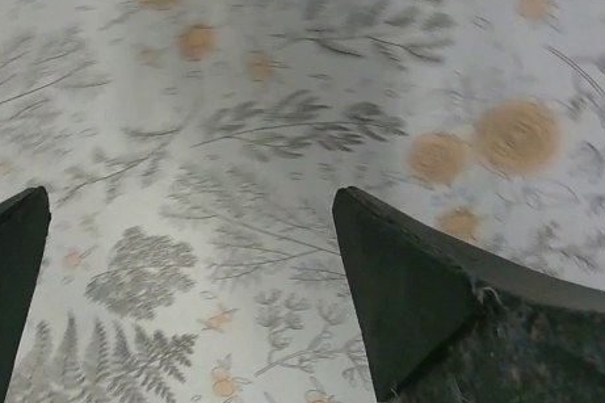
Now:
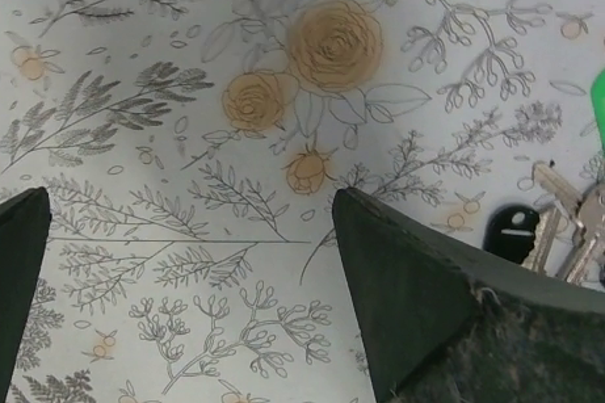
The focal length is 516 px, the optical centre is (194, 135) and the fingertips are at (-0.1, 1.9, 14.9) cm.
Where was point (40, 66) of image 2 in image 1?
[265, 72]
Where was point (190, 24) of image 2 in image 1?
[407, 81]
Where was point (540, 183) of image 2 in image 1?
out of view
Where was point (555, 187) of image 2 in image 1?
out of view
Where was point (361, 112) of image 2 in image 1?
[519, 195]
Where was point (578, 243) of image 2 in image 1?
out of view
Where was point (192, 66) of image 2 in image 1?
[395, 114]
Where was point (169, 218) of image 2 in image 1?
[325, 229]
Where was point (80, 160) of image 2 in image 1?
[267, 159]
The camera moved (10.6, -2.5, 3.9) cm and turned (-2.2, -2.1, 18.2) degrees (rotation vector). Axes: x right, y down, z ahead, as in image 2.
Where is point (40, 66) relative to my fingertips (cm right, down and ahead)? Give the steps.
Same point in image 1: (265, 72)
Lens distortion: small
Corrected for the turn = (265, 72) rotated by (2.2, 2.1, -18.2) degrees = (258, 29)
Disparity in x = 258 − 40 = 218 px
Pixels from centre = 258 − 194 = 64 px
Depth = (focal length × move right − pixels from centre × move ahead) ÷ disparity = (516 × 10.6 − 64 × 3.9) ÷ 218 = (5469.6 − 249.6) ÷ 218 = 5220 ÷ 218 = 23.9 cm
Right of the camera = (x − centre x) × depth ÷ focal length = (40 − 194) × 23.9 ÷ 516 = -7.1 cm
Down from the camera = (y − centre y) × depth ÷ focal length = (66 − 135) × 23.9 ÷ 516 = -3.2 cm
From the fingertips = (right, down, depth) − fingertips = (-7.1, -3.2, 23.9) − (-0.1, 1.9, 14.9) = (-7.0, -5.1, 9.0) cm
Between the fingers? no
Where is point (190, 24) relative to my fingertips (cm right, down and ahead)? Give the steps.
Same point in image 1: (407, 81)
Lens distortion: small
Corrected for the turn = (407, 81) rotated by (2.2, 2.1, -18.2) degrees = (399, -8)
Disparity in x = 399 − 190 = 209 px
Pixels from centre = 399 − 194 = 205 px
Depth = (focal length × move right − pixels from centre × move ahead) ÷ disparity = (516 × 10.6 − 205 × 3.9) ÷ 209 = (5469.6 − 799.5) ÷ 209 = 4670.1 ÷ 209 = 22.3 cm
Right of the camera = (x − centre x) × depth ÷ focal length = (190 − 194) × 22.3 ÷ 516 = -0.2 cm
Down from the camera = (y − centre y) × depth ÷ focal length = (24 − 135) × 22.3 ÷ 516 = -4.8 cm
From the fingertips = (right, down, depth) − fingertips = (-0.2, -4.8, 22.3) − (-0.1, 1.9, 14.9) = (-0.1, -6.7, 7.4) cm
Between the fingers? no
